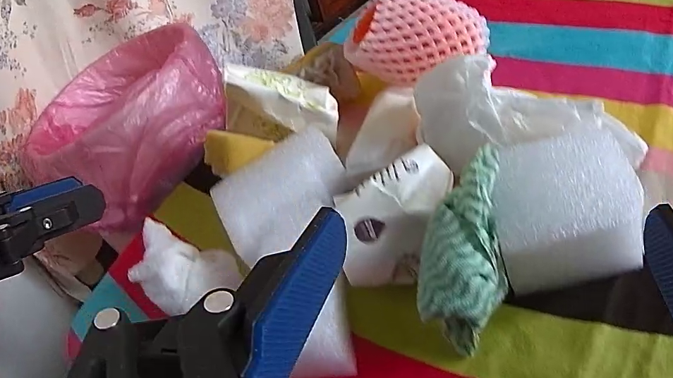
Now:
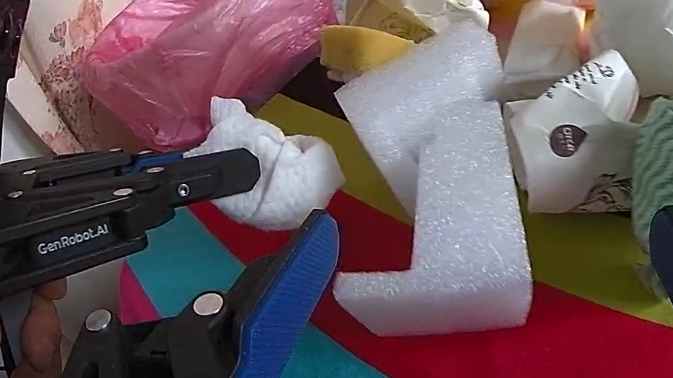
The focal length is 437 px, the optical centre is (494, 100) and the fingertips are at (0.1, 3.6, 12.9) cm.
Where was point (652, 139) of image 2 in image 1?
[429, 228]
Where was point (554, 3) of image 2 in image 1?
[398, 96]
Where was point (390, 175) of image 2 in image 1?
[246, 260]
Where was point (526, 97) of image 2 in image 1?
[349, 191]
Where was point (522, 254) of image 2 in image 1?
[341, 321]
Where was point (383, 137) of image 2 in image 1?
[241, 229]
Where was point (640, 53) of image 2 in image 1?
[450, 144]
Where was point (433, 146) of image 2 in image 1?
[270, 238]
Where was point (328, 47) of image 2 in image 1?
[209, 150]
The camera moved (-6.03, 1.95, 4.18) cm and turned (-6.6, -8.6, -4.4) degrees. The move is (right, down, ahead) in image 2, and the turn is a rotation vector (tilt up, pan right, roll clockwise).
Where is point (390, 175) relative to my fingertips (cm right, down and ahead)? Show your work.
Same point in image 1: (246, 260)
Lens distortion: too large to triangulate
Depth ≈ 17.4 cm
Right of the camera ≈ -4.3 cm
Down from the camera ≈ 3.1 cm
From the fingertips = (right, down, depth) - fingertips = (-4.3, 3.1, 17.4) - (0.1, 3.6, 12.9) = (-4.4, -0.5, 4.5) cm
Is that point where the fingertips would close? no
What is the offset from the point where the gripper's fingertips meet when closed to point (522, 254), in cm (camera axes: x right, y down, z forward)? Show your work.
Same point in image 1: (341, 321)
Lens distortion: too large to triangulate
Depth ≈ 12.9 cm
Right of the camera ≈ 0.9 cm
Down from the camera ≈ 4.8 cm
From the fingertips = (right, down, depth) - fingertips = (0.9, 4.8, 12.9) - (0.1, 3.6, 12.9) = (0.8, 1.2, 0.0) cm
Is that point where the fingertips would close? maybe
